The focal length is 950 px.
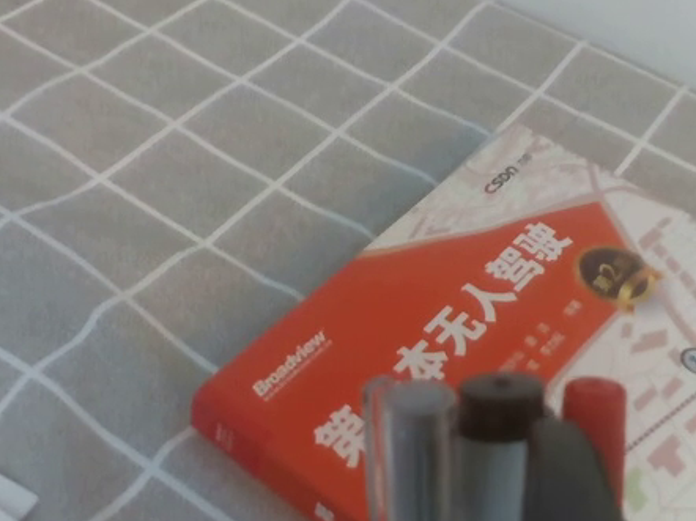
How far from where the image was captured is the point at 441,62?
401 millimetres

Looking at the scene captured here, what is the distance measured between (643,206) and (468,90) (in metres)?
0.10

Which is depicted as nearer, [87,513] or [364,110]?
[87,513]

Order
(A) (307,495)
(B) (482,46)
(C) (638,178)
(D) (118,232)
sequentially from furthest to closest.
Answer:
(B) (482,46) → (C) (638,178) → (D) (118,232) → (A) (307,495)

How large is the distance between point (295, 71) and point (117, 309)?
0.14 metres

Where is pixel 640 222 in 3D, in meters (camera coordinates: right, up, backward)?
(0.098, 0.013, -0.321)

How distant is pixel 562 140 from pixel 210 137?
135 mm

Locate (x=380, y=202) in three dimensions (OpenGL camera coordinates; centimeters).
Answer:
(1.1, 2.1, -33.6)

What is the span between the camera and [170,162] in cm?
34.0

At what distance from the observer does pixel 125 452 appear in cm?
25.6

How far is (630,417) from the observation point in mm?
267

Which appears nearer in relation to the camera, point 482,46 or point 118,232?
point 118,232

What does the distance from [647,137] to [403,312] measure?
155mm

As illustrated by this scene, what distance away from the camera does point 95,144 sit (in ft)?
1.12

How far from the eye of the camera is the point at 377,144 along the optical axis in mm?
359

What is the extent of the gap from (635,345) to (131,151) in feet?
0.60

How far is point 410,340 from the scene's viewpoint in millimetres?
275

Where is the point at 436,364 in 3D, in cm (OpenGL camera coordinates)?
(2.5, -3.0, -27.0)

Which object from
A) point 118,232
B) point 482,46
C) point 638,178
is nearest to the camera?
point 118,232

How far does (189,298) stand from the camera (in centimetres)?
29.6

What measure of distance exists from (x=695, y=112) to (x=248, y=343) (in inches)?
8.76

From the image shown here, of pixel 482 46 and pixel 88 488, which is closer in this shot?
pixel 88 488

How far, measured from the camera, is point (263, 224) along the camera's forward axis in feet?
1.06
